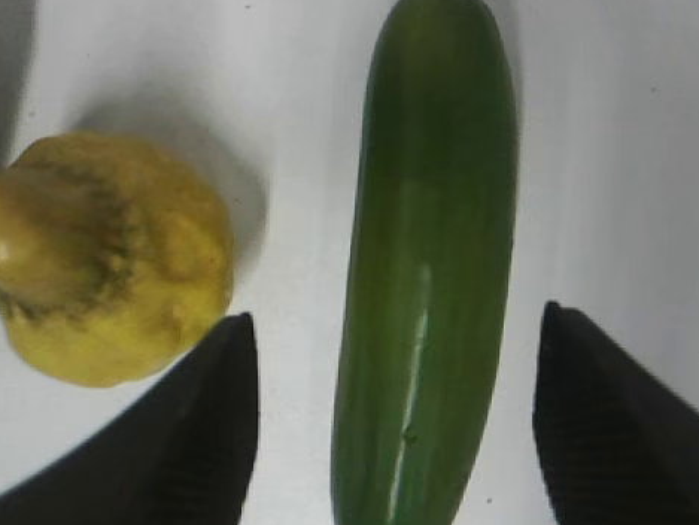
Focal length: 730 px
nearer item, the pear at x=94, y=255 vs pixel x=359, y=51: the pear at x=94, y=255
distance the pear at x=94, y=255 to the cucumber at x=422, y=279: 8.2 centimetres
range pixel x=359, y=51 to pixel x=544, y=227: 8.1 centimetres
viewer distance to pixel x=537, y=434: 12.1 centimetres
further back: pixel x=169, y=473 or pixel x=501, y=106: pixel x=501, y=106
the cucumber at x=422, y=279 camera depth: 19.7 centimetres
